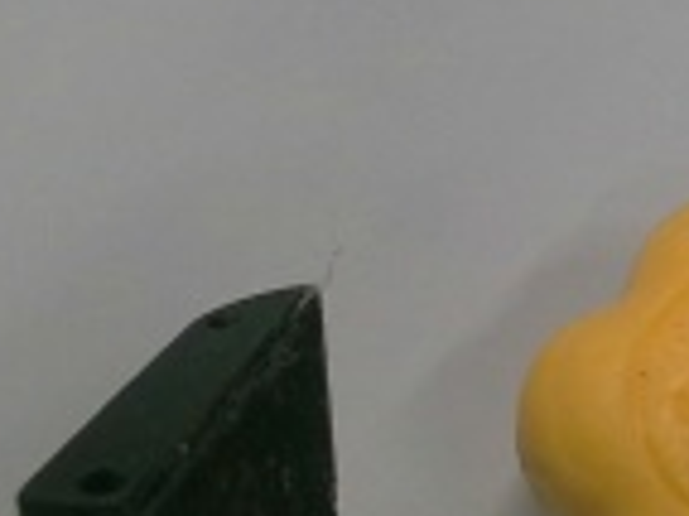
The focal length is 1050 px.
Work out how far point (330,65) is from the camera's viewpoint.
Maybe 19.4 cm.
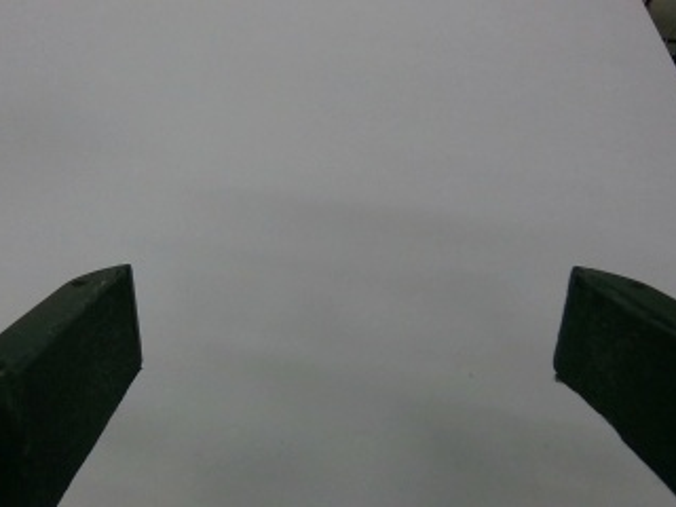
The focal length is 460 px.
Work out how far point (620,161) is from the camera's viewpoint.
Maybe 19.0 cm.
